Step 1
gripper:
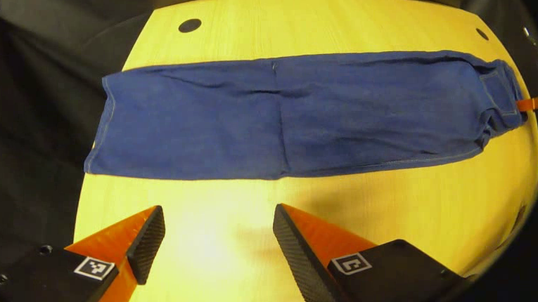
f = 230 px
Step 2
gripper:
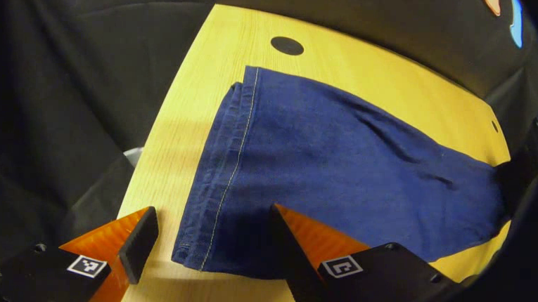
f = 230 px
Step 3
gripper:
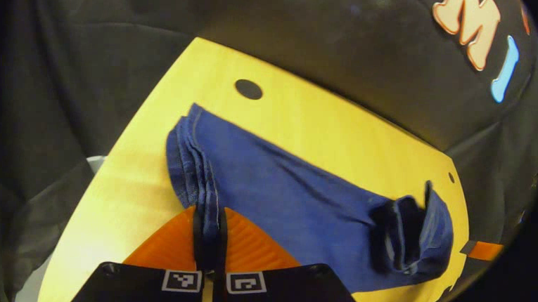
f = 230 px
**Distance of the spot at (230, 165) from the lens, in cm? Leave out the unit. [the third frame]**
27

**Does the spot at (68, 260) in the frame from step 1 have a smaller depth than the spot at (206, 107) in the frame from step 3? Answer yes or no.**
yes

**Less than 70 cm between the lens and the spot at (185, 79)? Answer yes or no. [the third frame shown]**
yes

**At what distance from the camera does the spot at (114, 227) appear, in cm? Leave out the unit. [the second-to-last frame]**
9

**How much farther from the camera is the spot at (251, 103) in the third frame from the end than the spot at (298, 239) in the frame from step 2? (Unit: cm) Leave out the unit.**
16

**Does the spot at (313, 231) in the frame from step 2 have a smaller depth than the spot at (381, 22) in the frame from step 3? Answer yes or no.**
yes

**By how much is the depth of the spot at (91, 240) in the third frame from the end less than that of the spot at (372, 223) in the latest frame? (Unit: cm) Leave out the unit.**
23

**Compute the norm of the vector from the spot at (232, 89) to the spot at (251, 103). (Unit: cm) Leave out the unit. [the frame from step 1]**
3

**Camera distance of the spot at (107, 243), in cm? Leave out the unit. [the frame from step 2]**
7

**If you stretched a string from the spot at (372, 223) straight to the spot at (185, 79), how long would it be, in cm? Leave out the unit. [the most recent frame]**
39

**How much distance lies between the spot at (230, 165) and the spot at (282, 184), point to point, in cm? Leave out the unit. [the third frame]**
7

